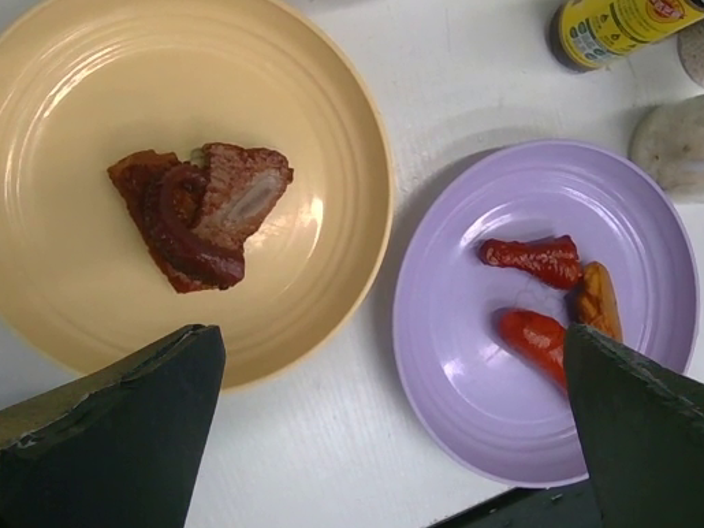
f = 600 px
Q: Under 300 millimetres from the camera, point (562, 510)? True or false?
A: false
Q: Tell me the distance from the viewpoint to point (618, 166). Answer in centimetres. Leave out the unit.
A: 33.5
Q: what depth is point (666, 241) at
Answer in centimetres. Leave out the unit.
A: 35.2
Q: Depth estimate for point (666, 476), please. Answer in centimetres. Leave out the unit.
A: 8.8
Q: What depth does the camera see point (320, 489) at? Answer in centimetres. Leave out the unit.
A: 33.6
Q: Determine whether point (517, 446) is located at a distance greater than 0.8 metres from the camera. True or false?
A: false
